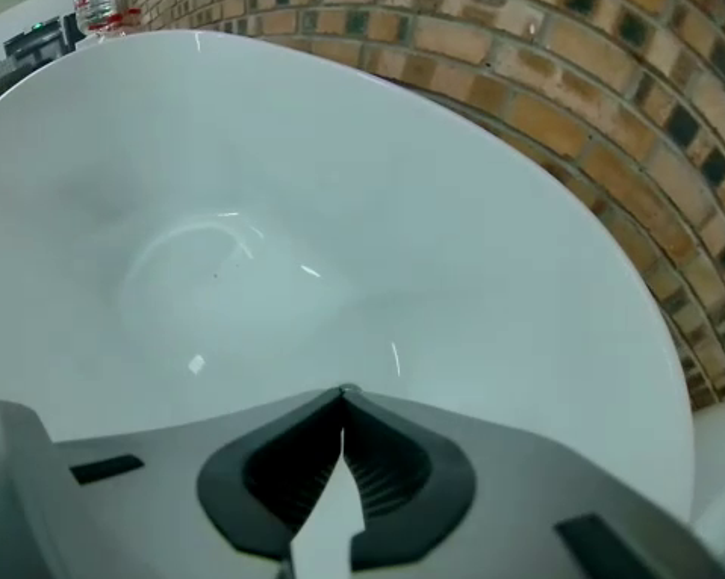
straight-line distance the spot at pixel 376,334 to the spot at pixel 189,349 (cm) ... 43.5
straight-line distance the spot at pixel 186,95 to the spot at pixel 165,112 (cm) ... 8.0
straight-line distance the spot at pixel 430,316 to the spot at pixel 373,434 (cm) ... 36.5
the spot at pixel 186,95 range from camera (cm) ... 38.3
